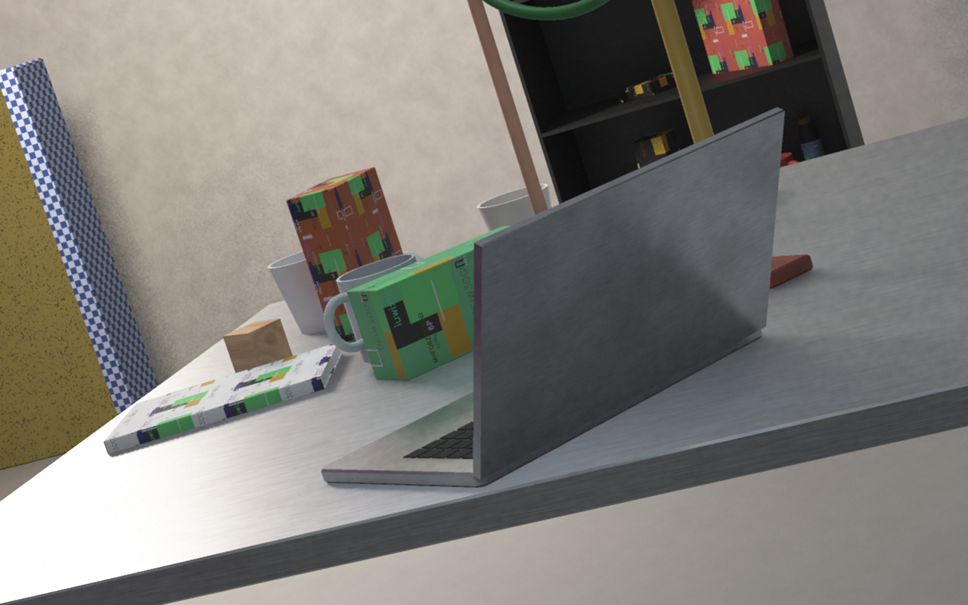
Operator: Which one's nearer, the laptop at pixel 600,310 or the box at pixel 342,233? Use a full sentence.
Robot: Comparing the laptop at pixel 600,310 and the box at pixel 342,233, the smaller distance from the camera belongs to the laptop.
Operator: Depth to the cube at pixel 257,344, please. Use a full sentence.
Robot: Relative to the camera, the cube at pixel 257,344 sits at a depth of 7.4 feet.
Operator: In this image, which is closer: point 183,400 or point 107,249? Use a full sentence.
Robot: Comparing point 183,400 and point 107,249, the smaller distance from the camera belongs to point 183,400.
